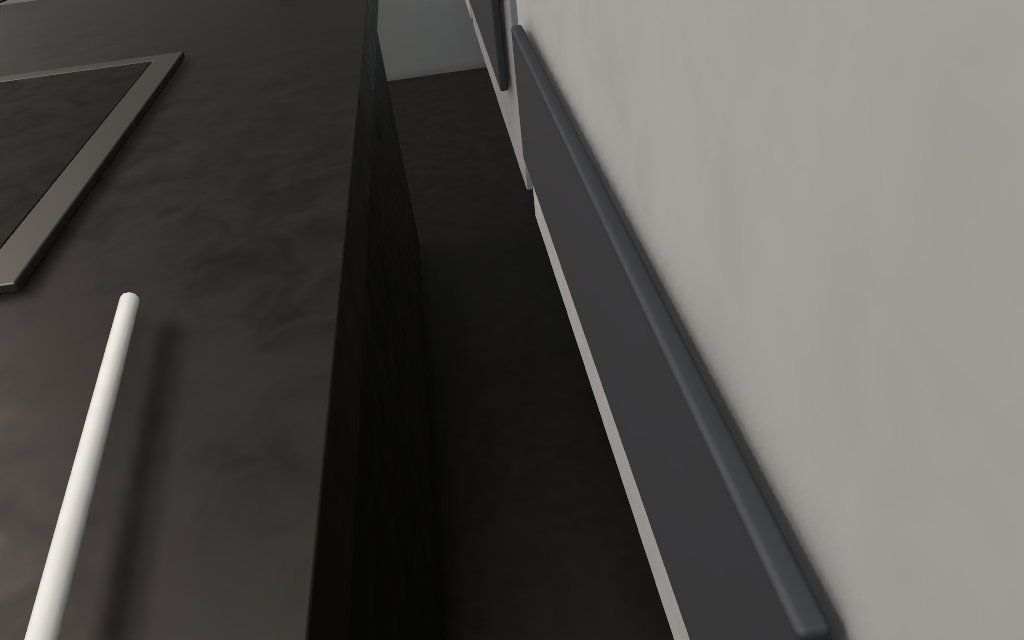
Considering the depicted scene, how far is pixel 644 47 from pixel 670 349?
0.10 m

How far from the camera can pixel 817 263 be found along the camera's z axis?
14.4 cm

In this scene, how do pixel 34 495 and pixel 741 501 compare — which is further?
pixel 34 495

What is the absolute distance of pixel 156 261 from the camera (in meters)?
0.67

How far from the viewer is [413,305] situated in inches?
61.57

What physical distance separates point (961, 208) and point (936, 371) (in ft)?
0.08

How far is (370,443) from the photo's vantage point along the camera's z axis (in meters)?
0.76

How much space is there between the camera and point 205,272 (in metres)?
0.65

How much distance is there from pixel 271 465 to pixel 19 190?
556mm

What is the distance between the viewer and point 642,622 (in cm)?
114.5

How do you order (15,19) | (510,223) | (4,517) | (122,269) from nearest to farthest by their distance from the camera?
(4,517) → (122,269) → (15,19) → (510,223)

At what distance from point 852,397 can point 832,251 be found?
2.7cm

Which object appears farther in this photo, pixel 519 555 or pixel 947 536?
pixel 519 555

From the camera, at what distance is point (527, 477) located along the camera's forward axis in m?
1.40

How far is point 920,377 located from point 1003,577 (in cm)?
3.0

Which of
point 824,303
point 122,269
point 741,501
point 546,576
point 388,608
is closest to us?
point 824,303

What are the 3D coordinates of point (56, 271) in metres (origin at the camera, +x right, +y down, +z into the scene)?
(-0.408, -0.043, 0.676)

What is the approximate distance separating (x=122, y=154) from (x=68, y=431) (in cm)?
49.6

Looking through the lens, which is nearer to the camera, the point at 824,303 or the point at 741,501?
the point at 824,303

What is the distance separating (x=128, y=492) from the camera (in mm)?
451

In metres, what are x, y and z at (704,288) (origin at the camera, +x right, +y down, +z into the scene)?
(0.055, -0.009, 0.217)

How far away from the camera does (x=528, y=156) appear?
21.26 inches

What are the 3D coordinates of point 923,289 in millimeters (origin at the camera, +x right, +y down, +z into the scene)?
(61, -5, 112)
